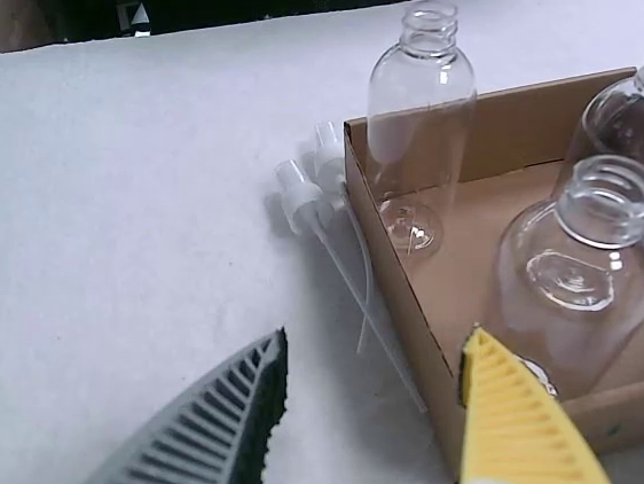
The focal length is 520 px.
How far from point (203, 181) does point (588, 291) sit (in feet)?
0.656

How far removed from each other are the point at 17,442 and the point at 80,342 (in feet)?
0.143

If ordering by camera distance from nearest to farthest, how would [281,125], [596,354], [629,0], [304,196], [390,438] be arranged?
[596,354] → [390,438] → [304,196] → [281,125] → [629,0]

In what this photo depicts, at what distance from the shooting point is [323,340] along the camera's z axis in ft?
0.733

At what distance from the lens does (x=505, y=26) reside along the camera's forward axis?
0.362 metres

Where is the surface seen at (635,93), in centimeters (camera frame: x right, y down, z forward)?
(9.6, -4.5, 16.1)

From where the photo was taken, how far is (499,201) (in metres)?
0.261

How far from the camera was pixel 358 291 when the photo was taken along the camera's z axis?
0.771ft

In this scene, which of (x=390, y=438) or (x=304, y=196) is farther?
(x=304, y=196)

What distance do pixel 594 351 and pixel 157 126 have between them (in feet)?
0.827

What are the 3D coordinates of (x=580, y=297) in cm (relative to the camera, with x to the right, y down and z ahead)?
(6.7, 1.4, 13.7)

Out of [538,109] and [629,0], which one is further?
[629,0]

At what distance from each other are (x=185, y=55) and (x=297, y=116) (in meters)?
0.098

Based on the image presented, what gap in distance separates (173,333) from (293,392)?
0.059 metres

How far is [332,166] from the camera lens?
10.45 inches

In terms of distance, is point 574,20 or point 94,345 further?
point 574,20

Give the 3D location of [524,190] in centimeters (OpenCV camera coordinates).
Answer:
(10.2, -2.6, 26.4)

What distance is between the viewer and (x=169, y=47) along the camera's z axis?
13.79 inches

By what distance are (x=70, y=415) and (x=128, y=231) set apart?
0.091 meters

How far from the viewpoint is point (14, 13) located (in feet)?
2.825

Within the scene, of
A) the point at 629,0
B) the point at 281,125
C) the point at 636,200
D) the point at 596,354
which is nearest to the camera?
the point at 636,200

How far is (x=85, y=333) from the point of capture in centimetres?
22.6

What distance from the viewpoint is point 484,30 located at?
0.359 metres
